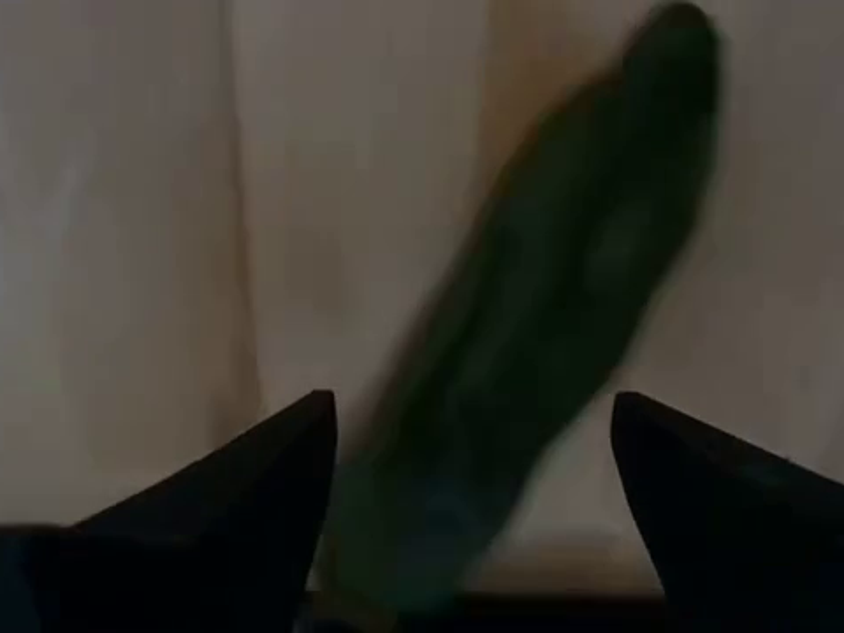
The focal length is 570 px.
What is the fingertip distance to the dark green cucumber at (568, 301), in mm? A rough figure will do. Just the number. 35
